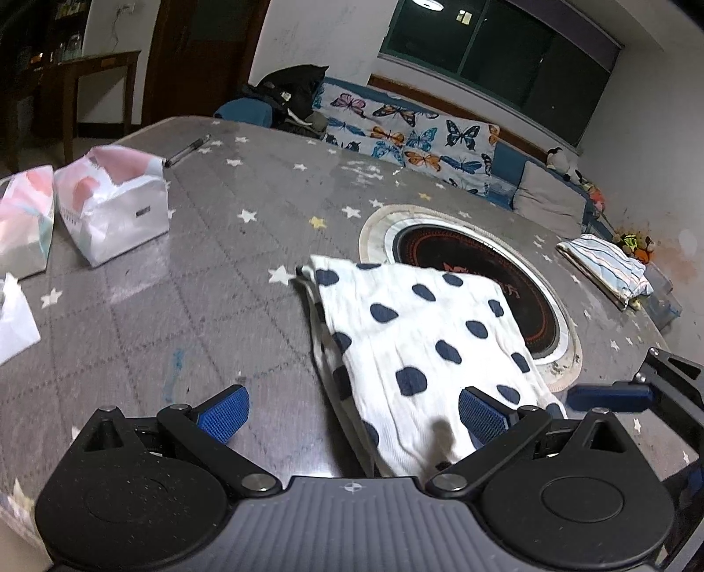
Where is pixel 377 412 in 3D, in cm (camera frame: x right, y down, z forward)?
(1.1, 5.2, 15.8)

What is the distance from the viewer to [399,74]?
2032 mm

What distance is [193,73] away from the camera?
1689 millimetres

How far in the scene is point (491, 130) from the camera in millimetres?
1693

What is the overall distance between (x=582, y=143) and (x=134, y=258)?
11.559ft

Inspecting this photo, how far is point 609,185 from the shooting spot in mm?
1947

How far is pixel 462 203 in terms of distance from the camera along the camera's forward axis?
0.557 metres

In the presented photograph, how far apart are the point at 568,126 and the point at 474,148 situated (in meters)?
1.591

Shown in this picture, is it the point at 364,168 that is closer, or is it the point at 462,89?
the point at 364,168

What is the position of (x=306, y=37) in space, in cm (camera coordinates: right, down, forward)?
(-30.6, -171.7, 152.5)

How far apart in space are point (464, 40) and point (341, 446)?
3.026 metres

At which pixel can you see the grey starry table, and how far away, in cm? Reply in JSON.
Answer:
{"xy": [185, 282], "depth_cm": 22.7}

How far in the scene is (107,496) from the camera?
0.042 m

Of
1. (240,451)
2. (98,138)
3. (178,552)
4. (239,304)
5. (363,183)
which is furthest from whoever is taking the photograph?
(98,138)

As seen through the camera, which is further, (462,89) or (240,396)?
(462,89)

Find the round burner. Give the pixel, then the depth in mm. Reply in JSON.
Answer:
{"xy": [480, 264], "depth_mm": 409}

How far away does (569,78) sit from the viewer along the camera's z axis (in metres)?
1.939

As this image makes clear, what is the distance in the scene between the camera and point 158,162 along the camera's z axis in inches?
8.89

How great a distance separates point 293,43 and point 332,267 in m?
2.141
